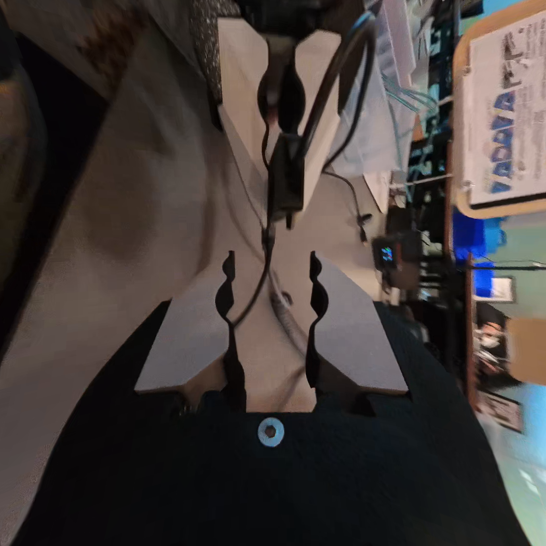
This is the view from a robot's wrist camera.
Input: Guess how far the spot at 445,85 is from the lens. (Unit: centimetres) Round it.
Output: Approximately 202cm
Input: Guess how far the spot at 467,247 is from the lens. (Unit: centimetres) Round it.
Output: Approximately 159cm
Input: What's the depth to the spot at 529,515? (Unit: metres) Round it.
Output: Approximately 2.42m
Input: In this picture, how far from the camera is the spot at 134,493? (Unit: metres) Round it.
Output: Approximately 0.04m
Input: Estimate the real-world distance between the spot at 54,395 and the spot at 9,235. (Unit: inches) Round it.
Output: Approximately 5in
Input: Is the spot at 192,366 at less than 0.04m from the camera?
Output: No
